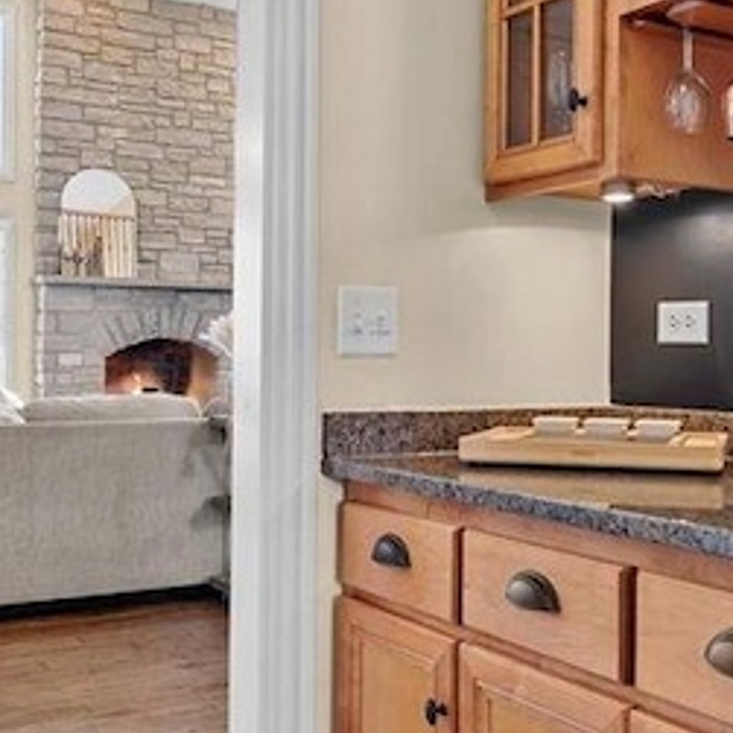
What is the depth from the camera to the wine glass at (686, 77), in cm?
184.4
